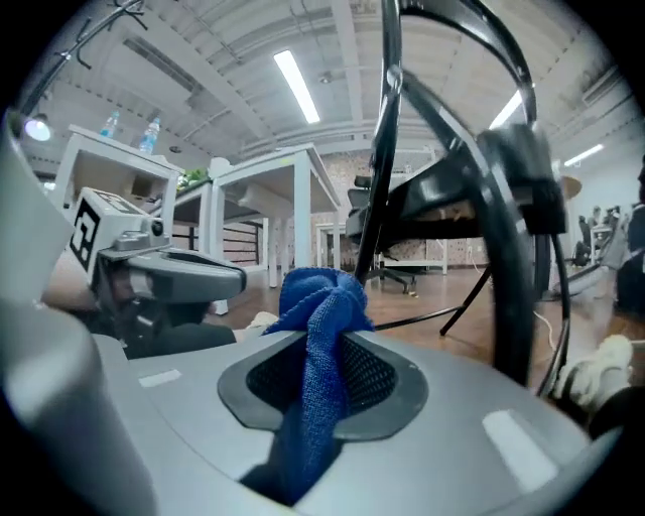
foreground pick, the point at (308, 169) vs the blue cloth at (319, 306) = blue cloth at (319, 306)
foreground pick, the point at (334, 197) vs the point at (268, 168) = point at (268, 168)
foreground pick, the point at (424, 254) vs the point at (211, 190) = point at (211, 190)
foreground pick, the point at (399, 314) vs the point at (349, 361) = point at (349, 361)
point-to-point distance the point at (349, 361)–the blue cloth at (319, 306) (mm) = 40
